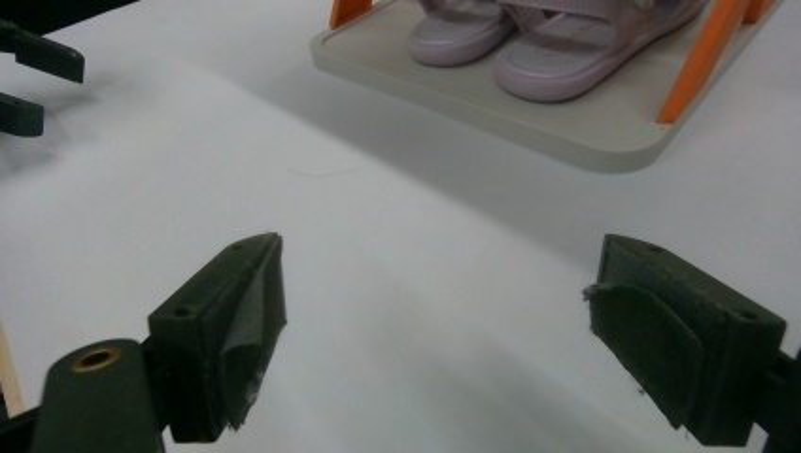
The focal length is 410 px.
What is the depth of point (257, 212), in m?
0.20
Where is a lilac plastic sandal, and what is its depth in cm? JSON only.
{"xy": [465, 25], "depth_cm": 24.8}
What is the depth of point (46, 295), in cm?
18.8
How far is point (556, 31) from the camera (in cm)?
23.1
